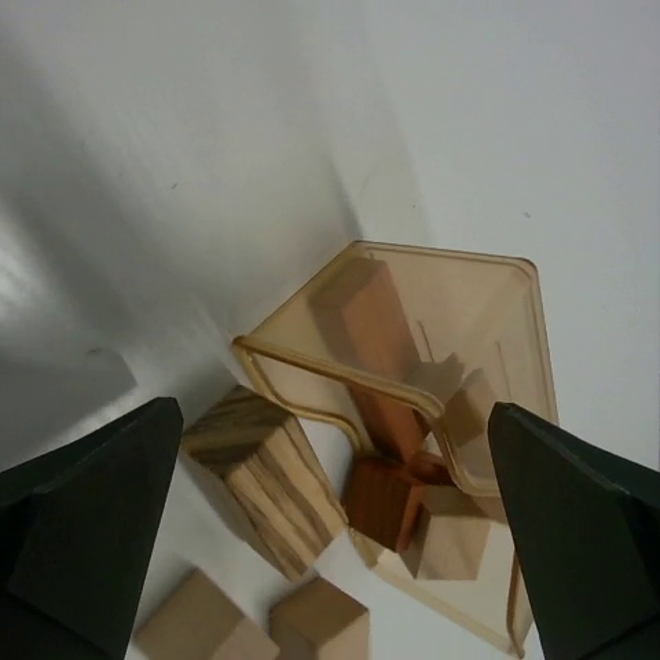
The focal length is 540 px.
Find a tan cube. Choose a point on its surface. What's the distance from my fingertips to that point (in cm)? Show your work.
Where the fingertips would meet: pixel (329, 415), depth ≈ 14.9 cm
Tan cube: pixel (319, 624), depth ≈ 21.5 cm
Forward = object depth - fingertip depth = 21.5 - 14.9 = 6.6 cm
Right of the fingertips ≈ -0.5 cm
Down from the fingertips ≈ 9.4 cm
Total distance = √(forward² + right² + down²) = √(6.6² + (-0.5)² + 9.4²) = 11.5 cm
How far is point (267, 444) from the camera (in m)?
0.16
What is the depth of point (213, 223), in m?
0.16
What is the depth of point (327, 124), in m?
0.18
